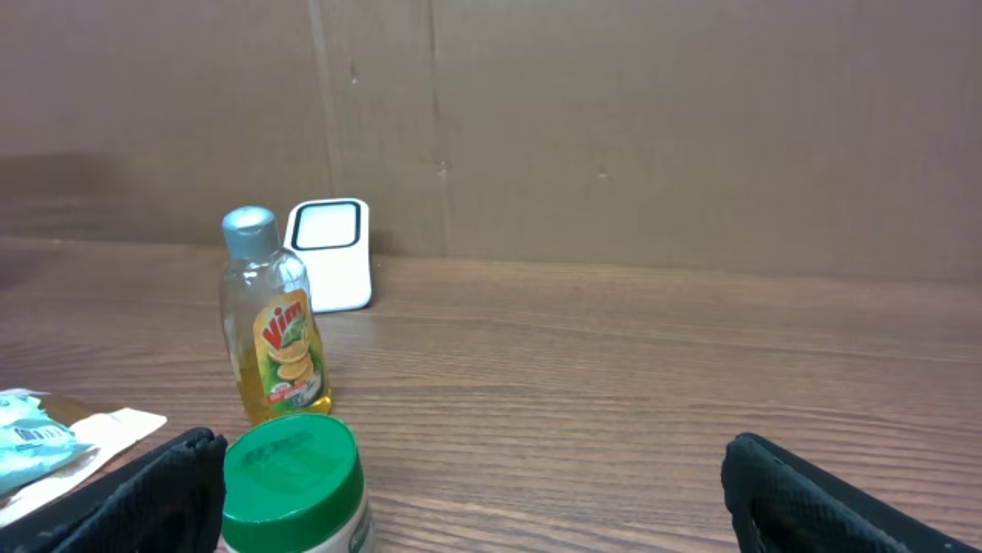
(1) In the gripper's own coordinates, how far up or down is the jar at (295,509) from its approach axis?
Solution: It's 10.6 centimetres down in the gripper's frame.
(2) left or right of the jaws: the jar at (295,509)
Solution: The answer is left.
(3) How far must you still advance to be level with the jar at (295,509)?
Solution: I'd say 7.6 centimetres.
